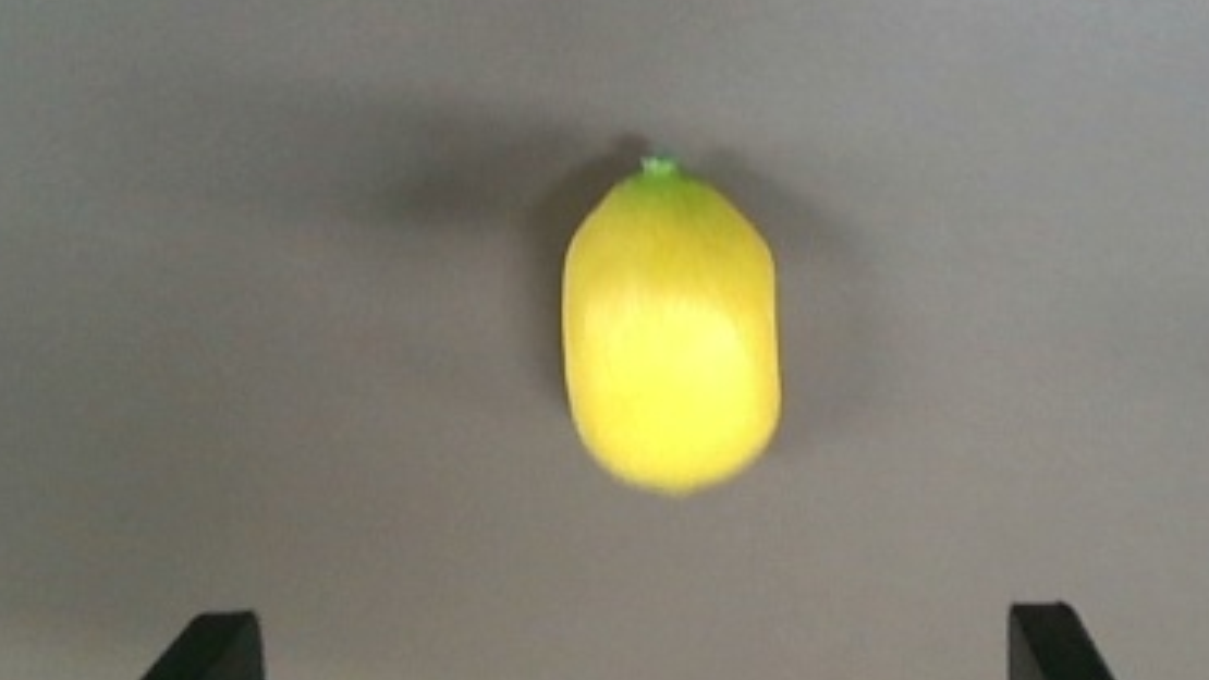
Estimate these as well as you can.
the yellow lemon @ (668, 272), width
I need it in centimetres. ~5.3 cm.
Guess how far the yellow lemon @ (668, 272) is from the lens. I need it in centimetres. ~30.6 cm.
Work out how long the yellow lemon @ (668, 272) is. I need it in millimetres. ~86 mm.
